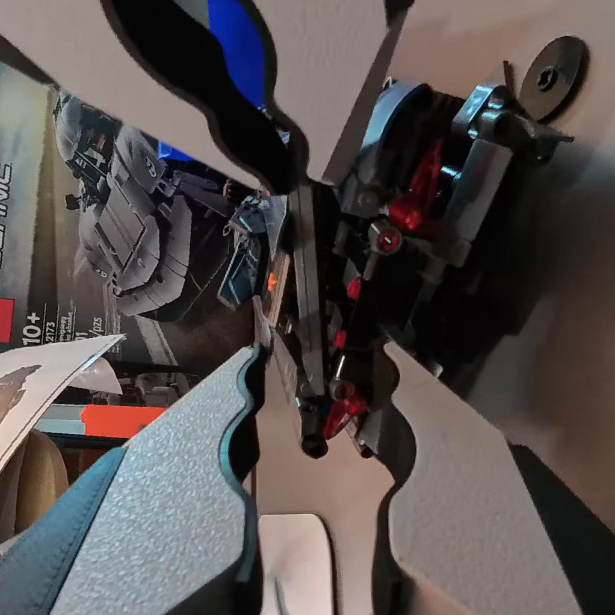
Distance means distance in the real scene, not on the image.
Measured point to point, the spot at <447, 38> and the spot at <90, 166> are 383mm apart.
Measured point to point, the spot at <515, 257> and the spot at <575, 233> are 24mm apart.
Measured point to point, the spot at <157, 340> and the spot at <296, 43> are 414mm apart.
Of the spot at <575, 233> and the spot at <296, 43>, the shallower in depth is the spot at <296, 43>.
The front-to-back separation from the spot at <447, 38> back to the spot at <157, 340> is 233mm.
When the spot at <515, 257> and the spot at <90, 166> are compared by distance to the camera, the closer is the spot at <515, 257>.
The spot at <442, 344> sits 163mm from the camera.
